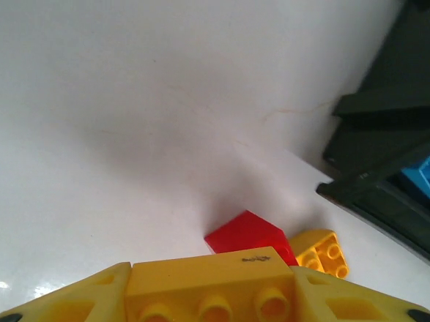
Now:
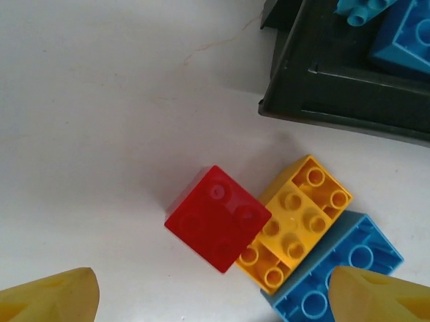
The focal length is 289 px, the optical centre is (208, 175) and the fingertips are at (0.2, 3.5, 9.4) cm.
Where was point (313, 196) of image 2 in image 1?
[324, 263]
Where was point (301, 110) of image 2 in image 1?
[351, 204]
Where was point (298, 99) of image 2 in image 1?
[354, 196]
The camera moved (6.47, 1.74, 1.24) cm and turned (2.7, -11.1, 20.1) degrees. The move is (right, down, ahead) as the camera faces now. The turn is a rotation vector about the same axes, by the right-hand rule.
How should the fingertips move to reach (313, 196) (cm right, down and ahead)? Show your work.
Same point in image 1: (324, 263)
Lens distortion: small
With the camera's turn undone = (324, 263) rotated by (-2.7, 11.1, -20.1) degrees = (427, 227)
Disparity in x = 427 − 313 = 114 px
Pixels from centre = 427 − 208 = 219 px
Depth = (focal length × move right − pixels from centre × move ahead) ÷ disparity = (289 × 6.47 − 219 × 1.24) ÷ 114 = (1869.83 − 271.56) ÷ 114 = 1598.27 ÷ 114 = 14.0 cm
Right of the camera = (x − centre x) × depth ÷ focal length = (313 − 208) × 14.0 ÷ 289 = 5.1 cm
Down from the camera = (y − centre y) × depth ÷ focal length = (196 − 175) × 14.0 ÷ 289 = 1.0 cm
Offset = (right, down, depth) − fingertips = (5.1, 1.0, 14.0) − (0.2, 3.5, 9.4) = (4.9, -2.5, 4.6) cm
Between the fingers? no
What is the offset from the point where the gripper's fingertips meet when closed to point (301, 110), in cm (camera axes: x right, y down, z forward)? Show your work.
Same point in image 1: (351, 204)
Lens distortion: small
With the camera's turn undone = (351, 204) rotated by (-2.7, 11.1, -20.1) degrees = (433, 154)
Disparity in x = 433 − 301 = 132 px
Pixels from centre = 433 − 208 = 225 px
Depth = (focal length × move right − pixels from centre × move ahead) ÷ disparity = (289 × 6.47 − 225 × 1.24) ÷ 132 = (1869.83 − 279) ÷ 132 = 1590.83 ÷ 132 = 12.1 cm
Right of the camera = (x − centre x) × depth ÷ focal length = (301 − 208) × 12.1 ÷ 289 = 3.9 cm
Down from the camera = (y − centre y) × depth ÷ focal length = (110 − 175) × 12.1 ÷ 289 = -2.7 cm
Offset = (right, down, depth) − fingertips = (3.9, -2.7, 12.1) − (0.2, 3.5, 9.4) = (3.7, -6.2, 2.7) cm
Between the fingers? no
